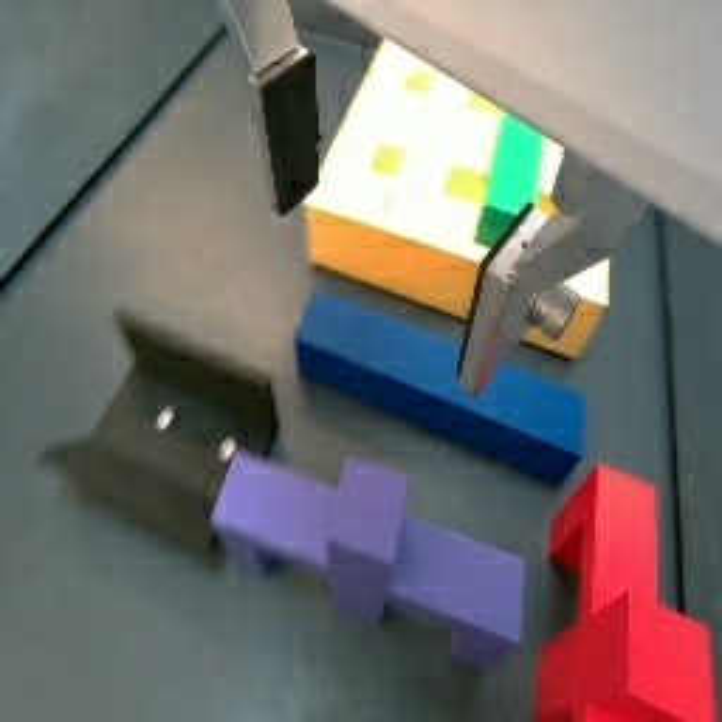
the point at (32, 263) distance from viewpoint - 38 centimetres
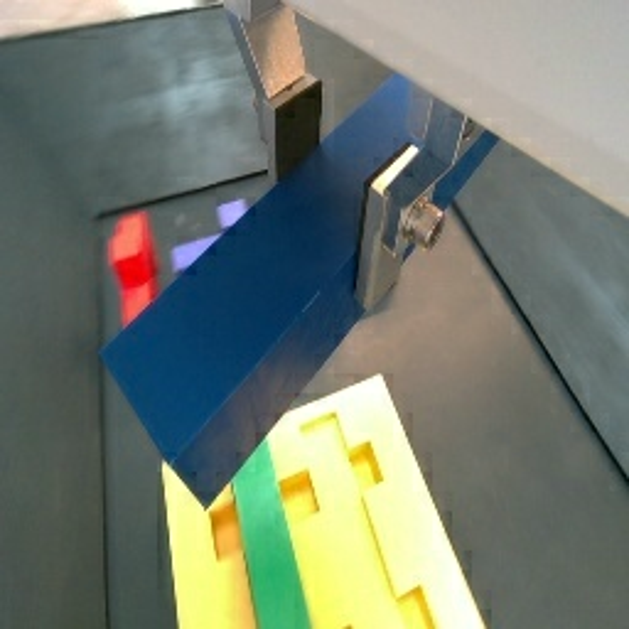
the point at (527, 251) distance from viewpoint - 53 centimetres
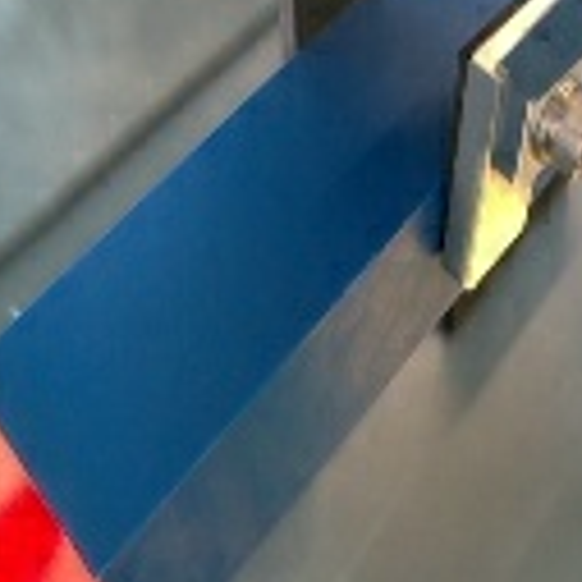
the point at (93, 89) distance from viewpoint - 47 centimetres
